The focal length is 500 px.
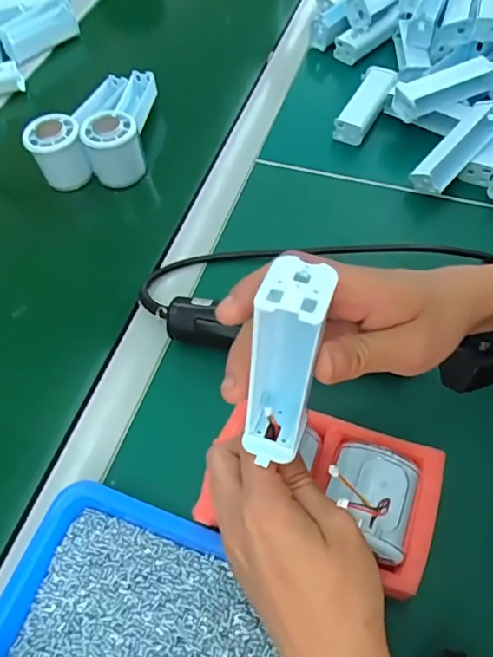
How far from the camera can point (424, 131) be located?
55.6 cm

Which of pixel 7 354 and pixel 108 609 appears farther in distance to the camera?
pixel 7 354

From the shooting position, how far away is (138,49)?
1776 millimetres

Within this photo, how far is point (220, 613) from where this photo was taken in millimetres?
319

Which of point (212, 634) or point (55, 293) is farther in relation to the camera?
point (55, 293)

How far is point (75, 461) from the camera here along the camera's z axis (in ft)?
1.27

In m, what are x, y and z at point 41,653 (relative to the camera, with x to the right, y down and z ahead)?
(-0.131, 0.207, 0.319)

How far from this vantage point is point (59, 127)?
20.89 inches

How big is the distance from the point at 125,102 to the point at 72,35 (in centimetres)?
19.9

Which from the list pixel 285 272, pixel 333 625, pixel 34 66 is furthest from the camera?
pixel 34 66

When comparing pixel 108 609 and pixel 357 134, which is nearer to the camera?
pixel 108 609

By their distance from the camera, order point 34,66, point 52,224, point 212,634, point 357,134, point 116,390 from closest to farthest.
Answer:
point 212,634
point 116,390
point 357,134
point 34,66
point 52,224

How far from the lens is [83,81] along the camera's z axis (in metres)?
0.80

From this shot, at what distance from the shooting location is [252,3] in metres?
1.70

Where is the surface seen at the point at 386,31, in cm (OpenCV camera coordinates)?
(17.8, -37.8, 63.8)

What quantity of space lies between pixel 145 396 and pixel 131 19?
1.68 m

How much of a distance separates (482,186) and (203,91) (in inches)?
69.45

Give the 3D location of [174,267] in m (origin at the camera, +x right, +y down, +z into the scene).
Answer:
(-0.068, -0.057, 0.470)

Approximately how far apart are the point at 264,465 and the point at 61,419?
35.05 inches

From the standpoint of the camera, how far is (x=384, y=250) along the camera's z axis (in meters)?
0.45

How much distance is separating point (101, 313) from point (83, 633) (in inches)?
31.59

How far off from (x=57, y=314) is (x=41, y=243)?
0.14 metres

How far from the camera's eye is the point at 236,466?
26.2cm
